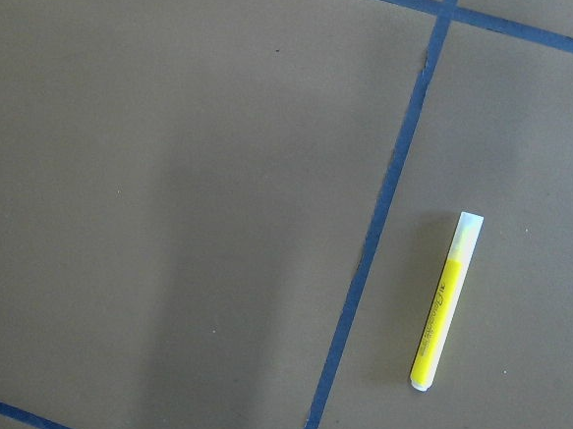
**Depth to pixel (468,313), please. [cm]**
33.1cm

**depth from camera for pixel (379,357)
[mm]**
340mm

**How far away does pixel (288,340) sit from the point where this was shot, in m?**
0.347m

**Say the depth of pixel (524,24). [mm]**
315mm

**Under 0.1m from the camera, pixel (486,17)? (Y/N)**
N

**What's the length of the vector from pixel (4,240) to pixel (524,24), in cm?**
42.7cm

